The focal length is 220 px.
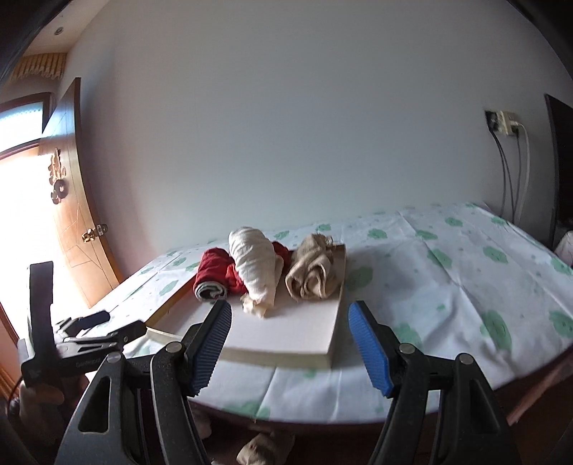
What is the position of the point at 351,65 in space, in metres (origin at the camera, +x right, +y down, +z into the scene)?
(0.177, -0.515, 0.452)

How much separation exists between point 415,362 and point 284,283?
32.1cm

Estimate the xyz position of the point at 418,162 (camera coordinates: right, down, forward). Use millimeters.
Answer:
(376, -243, 527)

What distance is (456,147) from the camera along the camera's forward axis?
1.548 ft

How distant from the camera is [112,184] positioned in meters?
0.786

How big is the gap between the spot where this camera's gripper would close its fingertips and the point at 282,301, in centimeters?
20.7

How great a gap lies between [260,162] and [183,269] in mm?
389

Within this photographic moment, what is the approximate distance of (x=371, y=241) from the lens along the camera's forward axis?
0.451 m

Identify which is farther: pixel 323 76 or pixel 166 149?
pixel 166 149

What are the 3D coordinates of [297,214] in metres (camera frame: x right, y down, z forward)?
(0.026, -0.097, 0.674)

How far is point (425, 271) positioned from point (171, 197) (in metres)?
0.836

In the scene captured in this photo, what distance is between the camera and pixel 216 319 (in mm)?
93

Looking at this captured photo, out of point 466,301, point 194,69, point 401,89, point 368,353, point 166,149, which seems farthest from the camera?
point 166,149

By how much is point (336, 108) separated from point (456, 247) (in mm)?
471

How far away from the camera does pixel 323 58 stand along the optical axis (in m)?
0.457

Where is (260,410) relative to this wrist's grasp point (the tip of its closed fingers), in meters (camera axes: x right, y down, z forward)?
(-0.028, 0.114, 0.030)

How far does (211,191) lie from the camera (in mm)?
703

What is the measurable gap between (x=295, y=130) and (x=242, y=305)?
49.5cm

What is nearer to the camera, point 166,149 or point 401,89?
point 401,89

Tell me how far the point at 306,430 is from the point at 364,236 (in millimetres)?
425

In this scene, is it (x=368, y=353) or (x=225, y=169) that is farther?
(x=225, y=169)

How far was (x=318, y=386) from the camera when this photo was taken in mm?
176

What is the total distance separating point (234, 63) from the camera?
1.653 feet

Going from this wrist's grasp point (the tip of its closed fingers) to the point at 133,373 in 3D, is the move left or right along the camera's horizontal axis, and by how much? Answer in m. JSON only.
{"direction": "left", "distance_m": 0.059}

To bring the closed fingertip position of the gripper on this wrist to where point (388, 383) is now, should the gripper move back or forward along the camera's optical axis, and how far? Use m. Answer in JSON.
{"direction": "back", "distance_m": 0.070}

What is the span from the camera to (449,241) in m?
0.349

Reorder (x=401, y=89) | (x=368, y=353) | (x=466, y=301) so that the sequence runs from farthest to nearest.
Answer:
(x=401, y=89)
(x=466, y=301)
(x=368, y=353)
